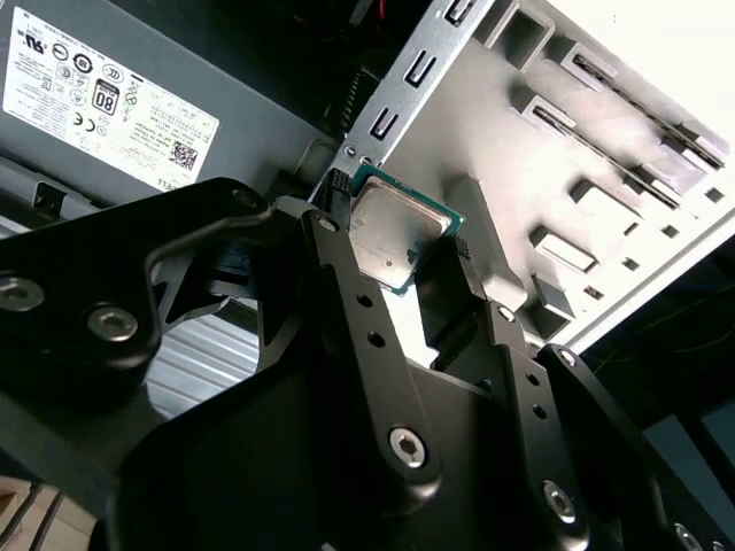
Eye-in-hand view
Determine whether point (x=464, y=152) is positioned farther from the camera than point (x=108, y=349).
Yes
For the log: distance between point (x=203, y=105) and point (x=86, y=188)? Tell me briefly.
Straight-line distance, point (x=203, y=105) to point (x=86, y=188): 6.9 cm.
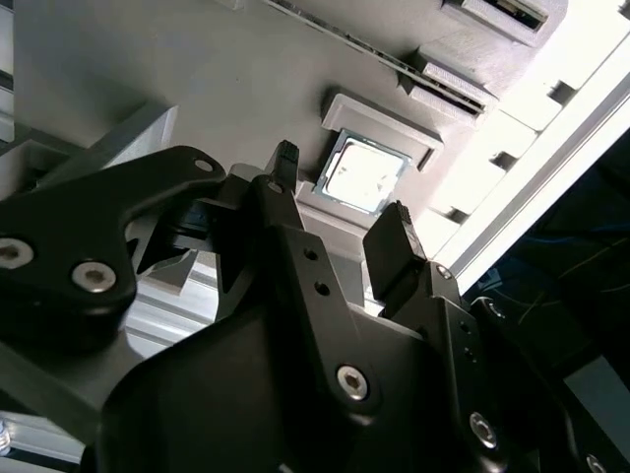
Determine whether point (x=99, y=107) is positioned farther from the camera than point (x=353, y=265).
No
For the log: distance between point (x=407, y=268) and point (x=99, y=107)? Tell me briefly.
Straight-line distance, point (x=407, y=268) to point (x=99, y=107): 16.9 cm.
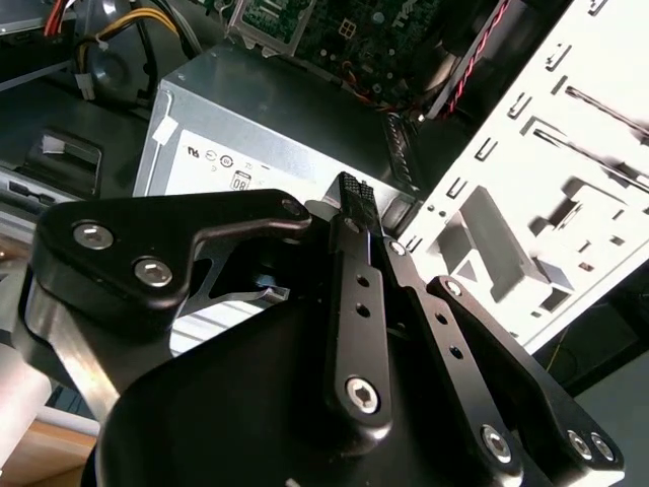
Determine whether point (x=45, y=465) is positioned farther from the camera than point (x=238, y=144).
Yes
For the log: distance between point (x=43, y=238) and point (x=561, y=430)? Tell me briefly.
Straight-line distance, point (x=43, y=238) to point (x=561, y=430): 10.8 cm.
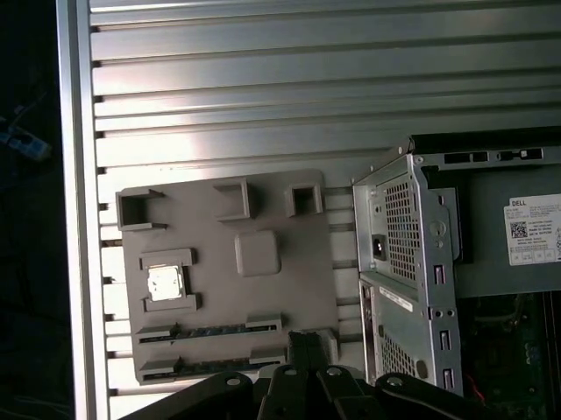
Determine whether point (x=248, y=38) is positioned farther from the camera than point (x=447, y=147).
Yes
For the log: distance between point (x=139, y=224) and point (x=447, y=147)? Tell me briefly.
Straight-line distance, point (x=139, y=224) to point (x=447, y=147): 26.9 cm.
